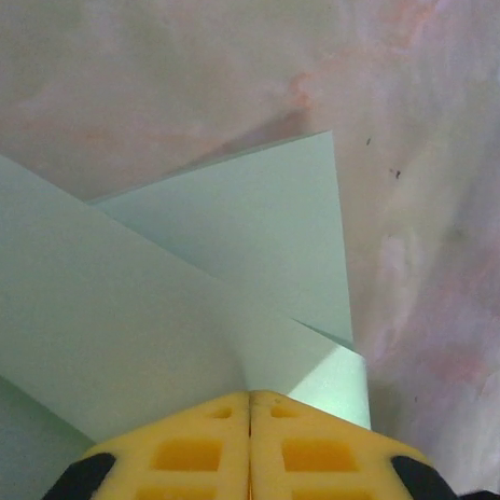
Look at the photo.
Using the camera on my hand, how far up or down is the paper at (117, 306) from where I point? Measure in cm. 3.1cm up
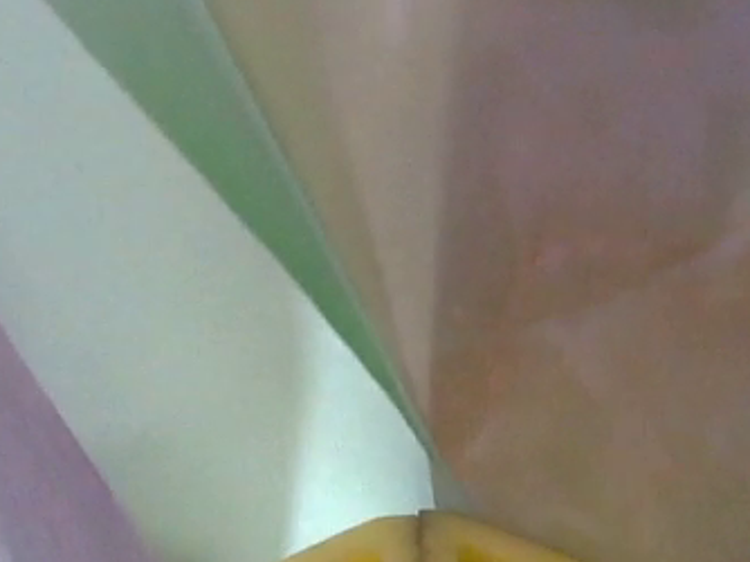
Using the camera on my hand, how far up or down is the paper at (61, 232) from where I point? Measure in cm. 0.7cm up
